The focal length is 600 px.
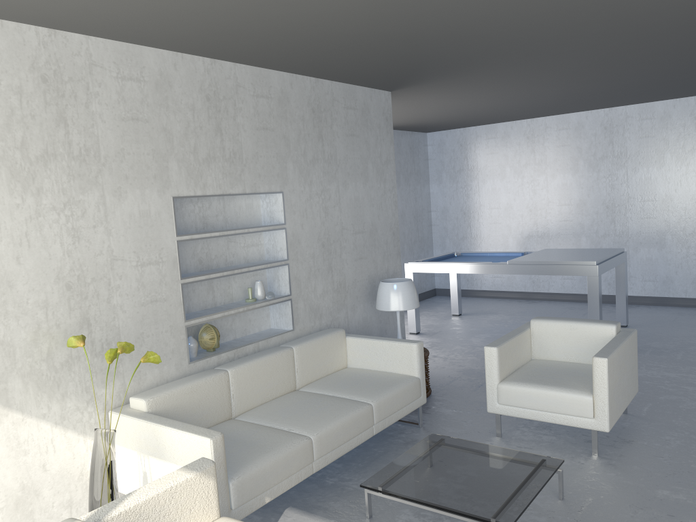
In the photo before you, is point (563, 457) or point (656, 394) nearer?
point (563, 457)

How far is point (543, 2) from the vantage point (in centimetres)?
301

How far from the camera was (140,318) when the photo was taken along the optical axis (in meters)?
3.29

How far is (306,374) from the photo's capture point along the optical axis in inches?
159

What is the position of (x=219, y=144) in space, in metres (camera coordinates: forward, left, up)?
(3.73, 0.80, 0.72)

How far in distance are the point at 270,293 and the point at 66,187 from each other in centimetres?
158

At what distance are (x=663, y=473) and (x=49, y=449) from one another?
3.17 metres

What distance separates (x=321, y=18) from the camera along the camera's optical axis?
3019 mm

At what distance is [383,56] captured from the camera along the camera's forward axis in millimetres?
3949

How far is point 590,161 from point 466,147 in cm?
177

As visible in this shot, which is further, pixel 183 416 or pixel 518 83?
pixel 518 83

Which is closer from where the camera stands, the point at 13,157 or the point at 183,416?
the point at 13,157

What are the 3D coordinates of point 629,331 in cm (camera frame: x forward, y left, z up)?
(398, -186, -46)

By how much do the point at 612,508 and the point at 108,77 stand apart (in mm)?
3340

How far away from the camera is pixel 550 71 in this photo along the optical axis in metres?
4.88

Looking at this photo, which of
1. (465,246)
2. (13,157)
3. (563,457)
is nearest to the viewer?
(13,157)

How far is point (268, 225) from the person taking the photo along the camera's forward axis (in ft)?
13.4

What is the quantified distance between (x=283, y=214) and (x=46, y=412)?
1.96 m

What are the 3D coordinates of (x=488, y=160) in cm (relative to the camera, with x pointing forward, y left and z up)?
(861, -200, 143)

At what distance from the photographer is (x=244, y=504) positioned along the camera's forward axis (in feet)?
9.18

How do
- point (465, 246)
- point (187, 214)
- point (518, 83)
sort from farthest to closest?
point (465, 246), point (518, 83), point (187, 214)

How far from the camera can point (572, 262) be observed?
574 cm

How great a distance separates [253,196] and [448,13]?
1860 millimetres
